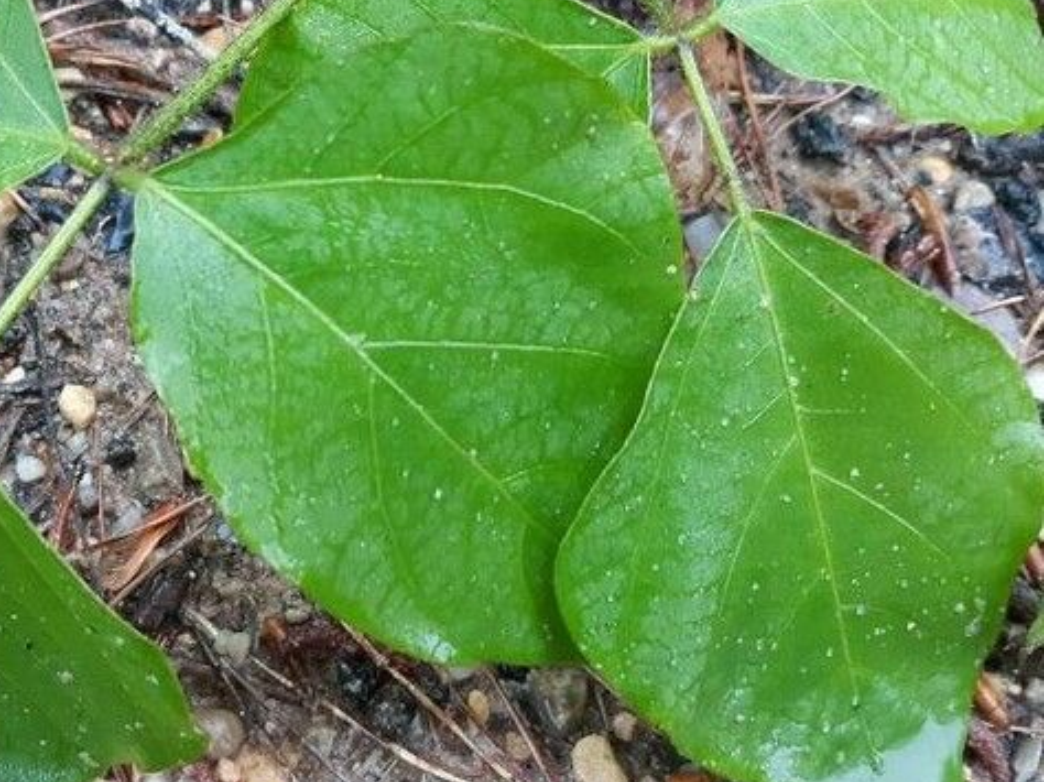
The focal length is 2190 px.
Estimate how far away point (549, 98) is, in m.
0.290
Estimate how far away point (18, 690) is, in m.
0.311
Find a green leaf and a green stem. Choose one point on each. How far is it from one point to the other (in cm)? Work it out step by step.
Green leaf: pixel (412, 329), depth ≈ 28.9 cm
Green stem: pixel (278, 9), depth ≈ 31.0 cm
Gap in the image plane ≈ 4.9 cm
Depth gap = 31.0 - 28.9 = 2.1 cm
Total distance = √(gap in the image plane² + depth gap²) = √(4.9² + 2.1²) = 5.3 cm
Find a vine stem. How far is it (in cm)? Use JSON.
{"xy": [650, 3], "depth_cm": 31.8}
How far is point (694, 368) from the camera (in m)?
0.300
